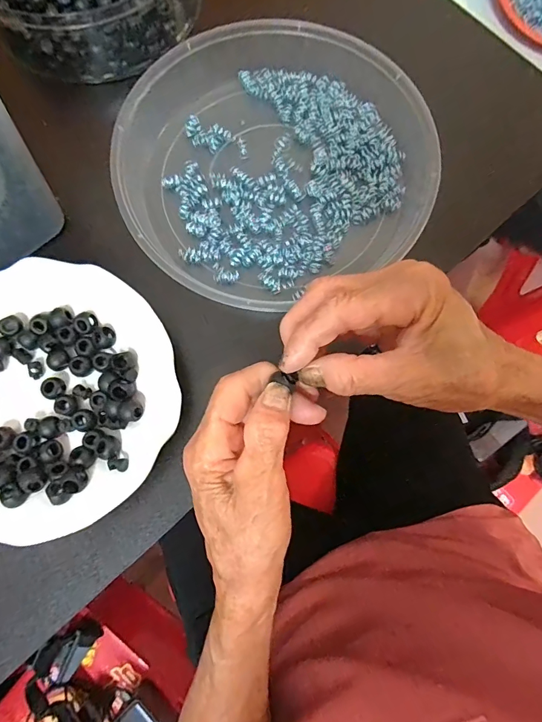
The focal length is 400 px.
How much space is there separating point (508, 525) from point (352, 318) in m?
0.381

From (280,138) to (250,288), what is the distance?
0.131 m

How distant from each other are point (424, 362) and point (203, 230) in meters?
0.196

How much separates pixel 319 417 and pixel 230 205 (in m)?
0.184

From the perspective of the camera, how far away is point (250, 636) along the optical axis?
0.233 metres

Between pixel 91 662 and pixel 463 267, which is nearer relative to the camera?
pixel 91 662

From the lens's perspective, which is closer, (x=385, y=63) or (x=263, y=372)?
(x=263, y=372)

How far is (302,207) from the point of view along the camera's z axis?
31.3 centimetres

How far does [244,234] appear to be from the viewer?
12.16 inches

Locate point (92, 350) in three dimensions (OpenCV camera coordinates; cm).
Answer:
(-12.5, -0.7, 28.2)

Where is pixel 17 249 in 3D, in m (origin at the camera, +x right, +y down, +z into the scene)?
(-0.184, -0.081, 0.292)

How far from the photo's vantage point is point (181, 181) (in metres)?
0.318

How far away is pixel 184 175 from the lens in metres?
0.319

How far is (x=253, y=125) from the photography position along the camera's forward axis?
335 millimetres

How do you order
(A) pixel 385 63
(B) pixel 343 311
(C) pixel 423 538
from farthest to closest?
(C) pixel 423 538
(A) pixel 385 63
(B) pixel 343 311

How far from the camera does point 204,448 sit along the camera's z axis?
0.214 meters

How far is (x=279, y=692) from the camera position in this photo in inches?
11.51

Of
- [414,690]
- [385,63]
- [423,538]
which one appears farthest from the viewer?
[423,538]

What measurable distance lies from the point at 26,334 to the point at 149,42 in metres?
0.256

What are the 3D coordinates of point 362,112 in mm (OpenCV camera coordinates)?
(75, -204, 330)

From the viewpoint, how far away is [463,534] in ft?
1.354

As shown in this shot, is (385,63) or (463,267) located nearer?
(385,63)

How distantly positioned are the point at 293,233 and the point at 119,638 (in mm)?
656
